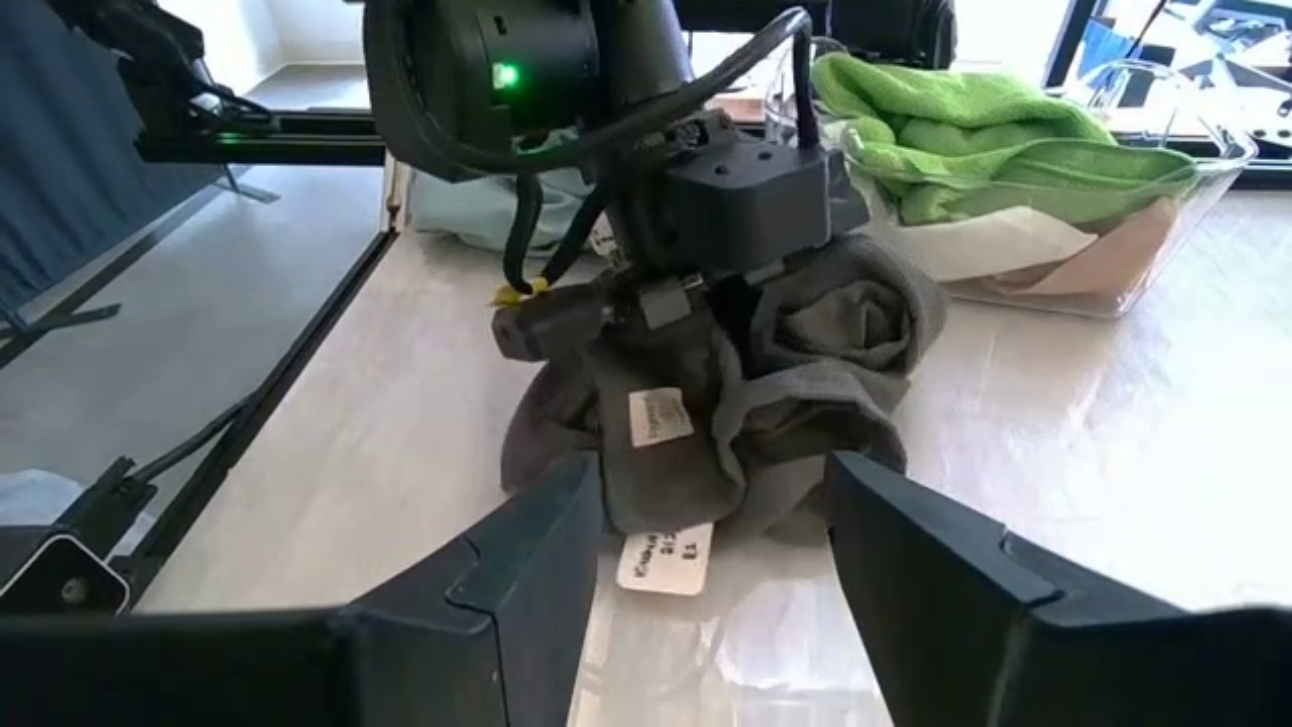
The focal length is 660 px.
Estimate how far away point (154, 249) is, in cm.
202.1
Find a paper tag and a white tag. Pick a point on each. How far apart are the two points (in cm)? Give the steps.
Paper tag: at (667, 556), depth ≈ 27.1 cm
White tag: at (657, 410), depth ≈ 26.9 cm
Difference in the image plane ≈ 6.0 cm
Depth difference = 27.1 - 26.9 = 0.2 cm
Distance = √(difference in the image plane² + depth difference²) = √(6.0² + 0.2²) = 6.0 cm
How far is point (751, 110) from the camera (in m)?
0.576
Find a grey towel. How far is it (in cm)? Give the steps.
Position in the image: (850, 314)
Edges: (694, 316), (774, 521)
Size in the image = √((774 - 694)² + (521 - 316)²) = 220 px
Physical size ≈ 9.0 cm
Distance = focal length · physical size / size in the image = 660 · 9.0 / 220 = 27.0 cm
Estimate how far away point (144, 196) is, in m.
2.068
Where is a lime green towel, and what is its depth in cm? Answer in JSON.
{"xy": [976, 148], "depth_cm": 39.7}
